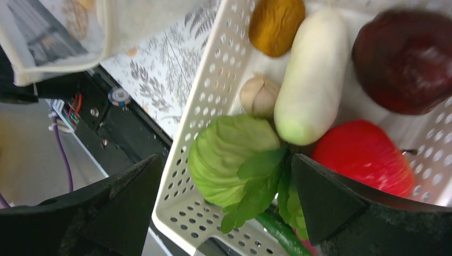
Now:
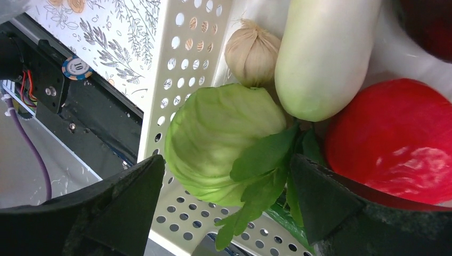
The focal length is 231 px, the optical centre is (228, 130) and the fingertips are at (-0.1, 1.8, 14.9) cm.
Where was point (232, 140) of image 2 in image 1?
[240, 152]
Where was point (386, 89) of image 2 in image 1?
[348, 127]
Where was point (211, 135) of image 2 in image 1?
[226, 147]
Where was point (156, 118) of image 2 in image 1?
[184, 134]
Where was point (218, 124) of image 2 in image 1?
[232, 139]
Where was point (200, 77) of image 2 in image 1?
[219, 109]
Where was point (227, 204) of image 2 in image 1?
[231, 202]
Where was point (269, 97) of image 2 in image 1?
[269, 126]
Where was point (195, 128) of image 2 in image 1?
[215, 140]
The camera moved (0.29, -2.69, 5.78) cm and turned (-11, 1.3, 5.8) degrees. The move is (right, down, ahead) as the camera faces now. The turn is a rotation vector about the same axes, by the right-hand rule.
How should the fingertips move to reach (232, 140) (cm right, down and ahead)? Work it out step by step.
In image 1: (240, 152)
Lens distortion: small
With the camera's turn undone = (240, 152) rotated by (11, -1.3, -5.8) degrees = (235, 107)
Disparity in y = 107 - 140 = -33 px
Pixels from centre = 107 - 130 = -23 px
Depth = (focal length · move down - pixels from centre · move ahead) / disparity = (231 · (-2.69) - (-23) · 5.78) / (-33) = (-621.39 - (-132.94)) / (-33) = -488.45 / (-33) = 14.8 cm
Right of the camera = (x - centre x) · depth / focal length = (232 - 228) · 14.8 / 231 = 0.3 cm
Down from the camera = (y - centre y) · depth / focal length = (140 - 130) · 14.8 / 231 = 0.6 cm
From the fingertips = (right, down, depth) - fingertips = (0.3, 0.6, 14.8) - (-0.1, 1.8, 14.9) = (0.4, -1.2, -0.1) cm
Between the fingers? maybe
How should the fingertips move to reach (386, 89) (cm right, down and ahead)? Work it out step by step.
In image 1: (348, 127)
Lens distortion: small
With the camera's turn undone = (348, 127) rotated by (11, -1.3, -5.8) degrees = (341, 70)
Disparity in x = 341 - 386 = -45 px
Pixels from centre = 341 - 228 = 113 px
Depth = (focal length · move right - pixels from centre · move ahead) / disparity = (231 · 0.29 - 113 · 5.78) / (-45) = (66.99 - 653.14) / (-45) = -586.15 / (-45) = 13.0 cm
Right of the camera = (x - centre x) · depth / focal length = (386 - 228) · 13.0 / 231 = 8.9 cm
Down from the camera = (y - centre y) · depth / focal length = (89 - 130) · 13.0 / 231 = -2.3 cm
From the fingertips = (right, down, depth) - fingertips = (8.9, -2.3, 13.0) - (-0.1, 1.8, 14.9) = (9.0, -4.1, -1.9) cm
Between the fingers? no
